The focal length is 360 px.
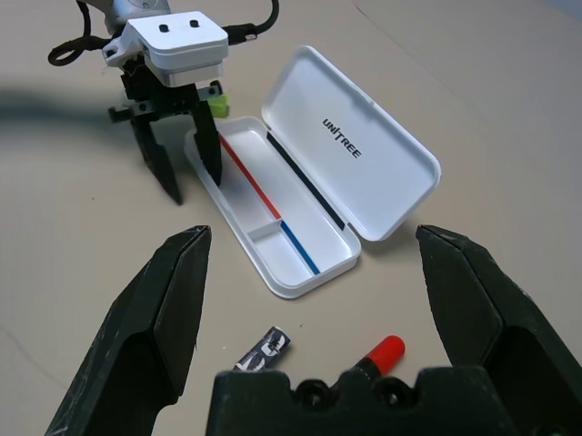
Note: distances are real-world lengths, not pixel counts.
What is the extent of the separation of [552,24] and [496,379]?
1.040 meters

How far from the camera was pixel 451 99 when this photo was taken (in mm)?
506

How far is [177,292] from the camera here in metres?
0.088

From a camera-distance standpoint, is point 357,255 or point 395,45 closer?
point 357,255

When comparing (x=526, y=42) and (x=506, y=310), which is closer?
(x=506, y=310)

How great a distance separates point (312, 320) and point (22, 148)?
296 millimetres

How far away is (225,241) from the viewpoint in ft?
0.954

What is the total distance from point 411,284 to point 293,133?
0.610ft

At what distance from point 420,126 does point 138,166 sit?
0.334 m

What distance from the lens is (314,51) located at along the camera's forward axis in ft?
1.131

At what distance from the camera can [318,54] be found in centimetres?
34.2

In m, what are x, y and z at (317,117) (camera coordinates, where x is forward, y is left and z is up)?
(0.345, -0.030, 0.097)

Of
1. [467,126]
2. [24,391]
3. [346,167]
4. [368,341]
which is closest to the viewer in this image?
[24,391]

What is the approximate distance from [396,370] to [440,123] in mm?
334

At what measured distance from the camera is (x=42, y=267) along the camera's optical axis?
25.4cm

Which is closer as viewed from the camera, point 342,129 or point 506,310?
point 506,310

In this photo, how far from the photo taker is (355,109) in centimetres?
31.7

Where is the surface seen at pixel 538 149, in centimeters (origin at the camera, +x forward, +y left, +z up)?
(46.3, -33.0, 9.0)

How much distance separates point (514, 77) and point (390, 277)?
19.73 inches

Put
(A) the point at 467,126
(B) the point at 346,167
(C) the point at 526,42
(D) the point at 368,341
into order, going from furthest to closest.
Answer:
1. (C) the point at 526,42
2. (A) the point at 467,126
3. (B) the point at 346,167
4. (D) the point at 368,341

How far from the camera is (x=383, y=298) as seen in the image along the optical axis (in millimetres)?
285

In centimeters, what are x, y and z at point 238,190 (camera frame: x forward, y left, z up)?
(32.9, 4.4, 2.5)

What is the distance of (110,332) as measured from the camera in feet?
0.235
